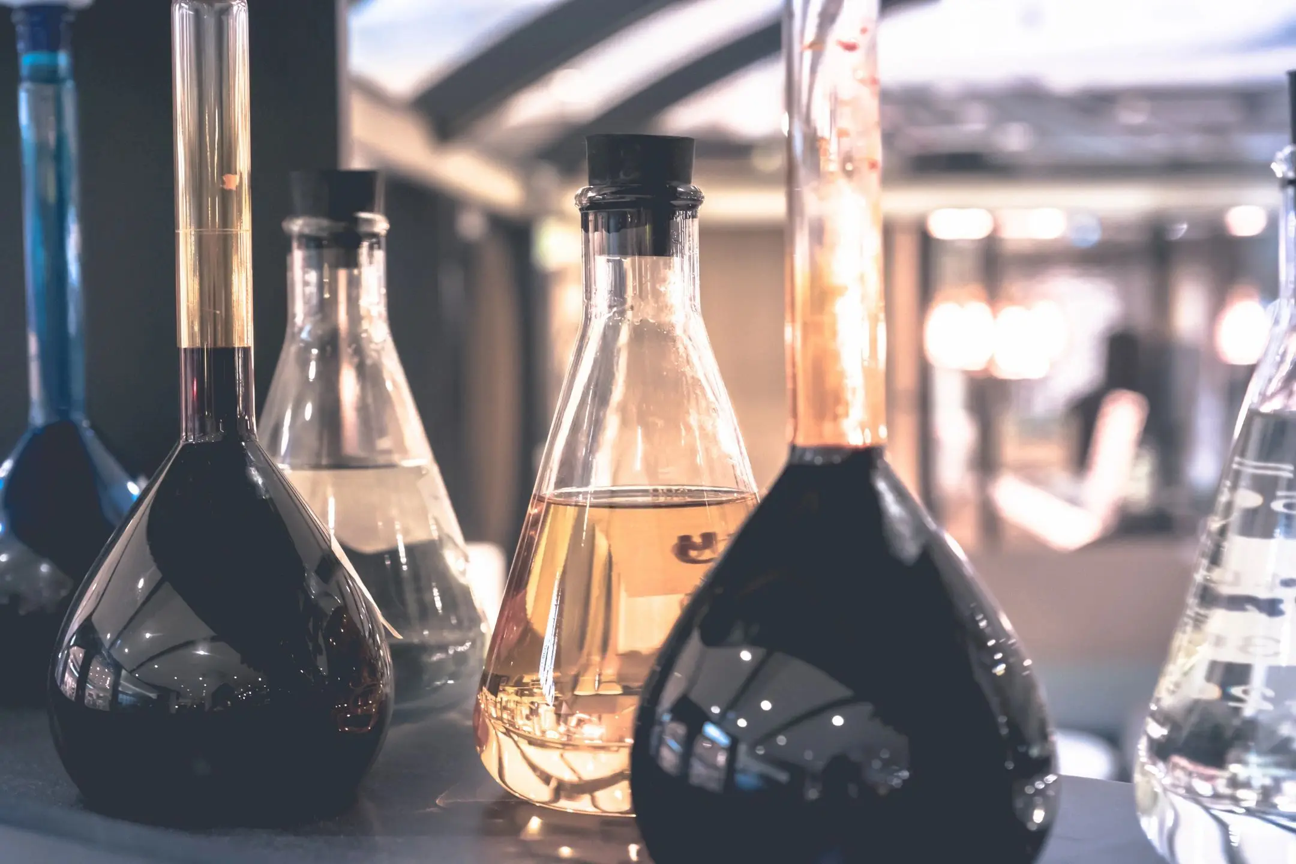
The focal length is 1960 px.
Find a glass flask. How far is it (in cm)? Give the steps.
Location: (616, 492)
Edges: (564, 809), (678, 140)
Apparent size = sqrt((678 - 564)^2 + (809 - 140)^2) = 679 px
Physical size: about 19.8 cm
Distance = focal length * physical size / apparent size = 1960 * 19.8 / 679 = 57.2 cm
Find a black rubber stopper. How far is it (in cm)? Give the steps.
Location: (639, 159)
Edges: (588, 158), (692, 161)
Apparent size = sqrt((692 - 588)^2 + (161 - 158)^2) = 104 px
Physical size: about 2.9 cm
Distance = focal length * physical size / apparent size = 1960 * 2.9 / 104 = 54.7 cm
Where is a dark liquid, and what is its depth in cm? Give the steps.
Location: (221, 644)
Edges: (216, 819), (224, 348)
Apparent size = sqrt((224 - 216)^2 + (819 - 348)^2) = 471 px
Physical size: about 13.0 cm
Distance = focal length * physical size / apparent size = 1960 * 13.0 / 471 = 54.1 cm
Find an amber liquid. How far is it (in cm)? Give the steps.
Location: (590, 632)
Edges: (520, 793), (654, 490)
Apparent size = sqrt((654 - 520)^2 + (793 - 490)^2) = 331 px
Physical size: about 9.5 cm
Distance = focal length * physical size / apparent size = 1960 * 9.5 / 331 = 56.3 cm
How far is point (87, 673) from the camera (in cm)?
54.1
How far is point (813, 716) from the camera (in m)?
0.469
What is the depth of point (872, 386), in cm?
51.1
